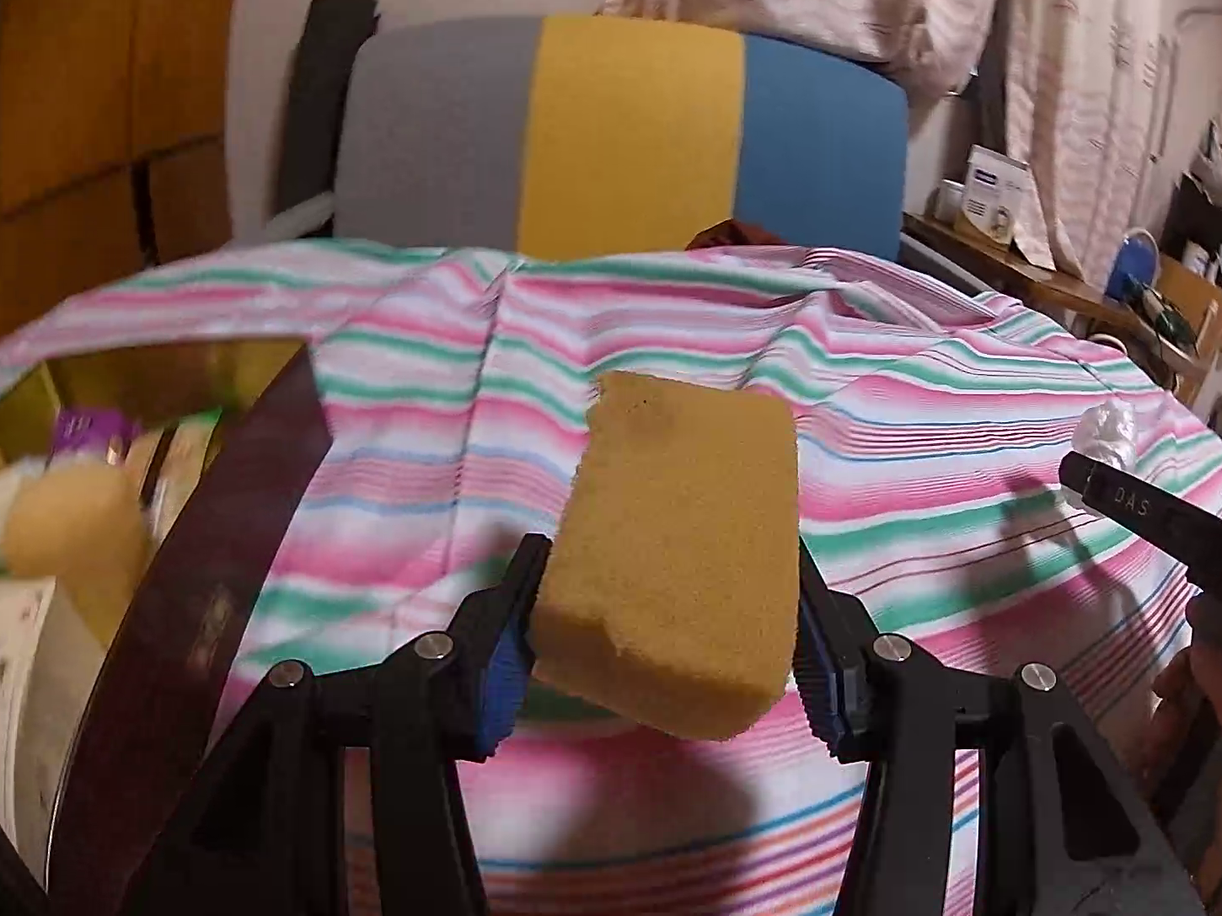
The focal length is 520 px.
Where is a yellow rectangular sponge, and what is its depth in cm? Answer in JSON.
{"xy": [671, 561], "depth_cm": 9.2}
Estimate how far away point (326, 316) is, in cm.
31.6
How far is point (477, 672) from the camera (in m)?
0.069
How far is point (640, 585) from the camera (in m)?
0.088
